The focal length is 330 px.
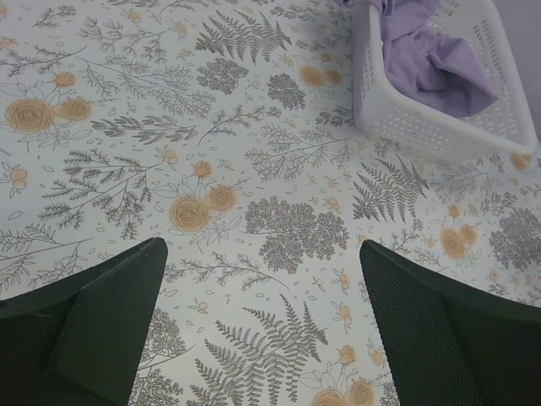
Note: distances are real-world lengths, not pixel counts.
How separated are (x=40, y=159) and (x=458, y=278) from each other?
0.511 m

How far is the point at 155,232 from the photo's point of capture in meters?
0.322

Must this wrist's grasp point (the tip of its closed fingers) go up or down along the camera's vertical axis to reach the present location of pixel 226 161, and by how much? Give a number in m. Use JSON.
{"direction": "up", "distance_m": 0.070}

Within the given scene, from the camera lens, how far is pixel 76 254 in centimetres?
29.0

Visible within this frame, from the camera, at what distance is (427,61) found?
53.0 centimetres

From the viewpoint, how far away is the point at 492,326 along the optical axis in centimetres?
6.2

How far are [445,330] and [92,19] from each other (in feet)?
1.541

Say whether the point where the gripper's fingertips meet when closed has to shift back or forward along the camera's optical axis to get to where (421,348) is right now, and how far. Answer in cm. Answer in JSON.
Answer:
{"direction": "back", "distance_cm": 5.8}

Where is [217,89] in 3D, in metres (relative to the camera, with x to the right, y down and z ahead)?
(-0.058, -0.147, 0.417)

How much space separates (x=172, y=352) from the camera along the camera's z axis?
288 millimetres

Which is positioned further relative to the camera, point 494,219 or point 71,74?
point 494,219

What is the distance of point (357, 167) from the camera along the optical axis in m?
0.453

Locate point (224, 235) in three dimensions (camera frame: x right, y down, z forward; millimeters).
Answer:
(-41, 31, 346)

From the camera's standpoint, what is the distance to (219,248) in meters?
0.340

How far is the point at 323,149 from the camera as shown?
0.442 metres

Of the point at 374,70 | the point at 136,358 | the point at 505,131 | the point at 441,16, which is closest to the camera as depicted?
the point at 136,358

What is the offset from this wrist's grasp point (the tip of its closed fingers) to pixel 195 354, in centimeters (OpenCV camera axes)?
(-5.9, 11.5, 14.5)

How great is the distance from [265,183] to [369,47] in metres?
0.222

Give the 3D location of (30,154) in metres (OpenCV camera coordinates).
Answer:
(-0.220, -0.049, 0.308)

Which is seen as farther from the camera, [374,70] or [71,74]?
[374,70]

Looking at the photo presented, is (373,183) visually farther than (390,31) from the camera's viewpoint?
No

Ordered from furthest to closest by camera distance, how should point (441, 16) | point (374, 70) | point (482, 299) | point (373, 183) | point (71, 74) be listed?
point (441, 16) → point (373, 183) → point (374, 70) → point (71, 74) → point (482, 299)

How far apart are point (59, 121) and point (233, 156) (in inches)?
7.16

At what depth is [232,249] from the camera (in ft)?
1.129

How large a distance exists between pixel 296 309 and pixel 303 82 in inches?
12.47

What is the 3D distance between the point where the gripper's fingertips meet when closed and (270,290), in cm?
20.5

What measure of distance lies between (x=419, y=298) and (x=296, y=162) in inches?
13.21
